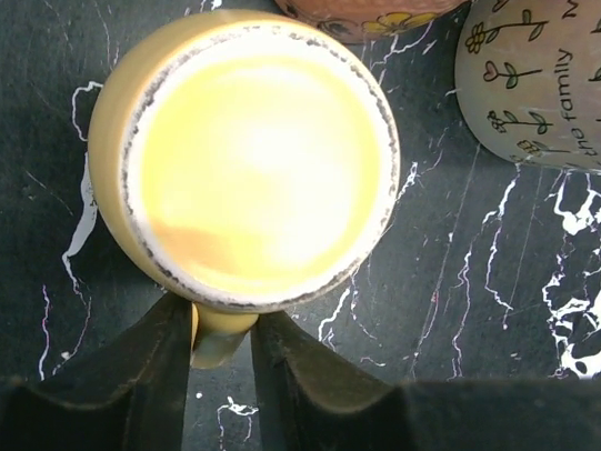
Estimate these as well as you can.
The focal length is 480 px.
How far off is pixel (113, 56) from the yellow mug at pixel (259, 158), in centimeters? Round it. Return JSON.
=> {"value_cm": 10}
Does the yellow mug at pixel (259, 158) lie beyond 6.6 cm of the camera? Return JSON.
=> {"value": true}
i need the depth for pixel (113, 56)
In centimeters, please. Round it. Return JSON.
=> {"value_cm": 17}
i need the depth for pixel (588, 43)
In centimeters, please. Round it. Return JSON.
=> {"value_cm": 15}
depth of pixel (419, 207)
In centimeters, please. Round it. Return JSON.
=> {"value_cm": 22}
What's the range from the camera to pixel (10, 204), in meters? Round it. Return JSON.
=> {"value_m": 0.17}
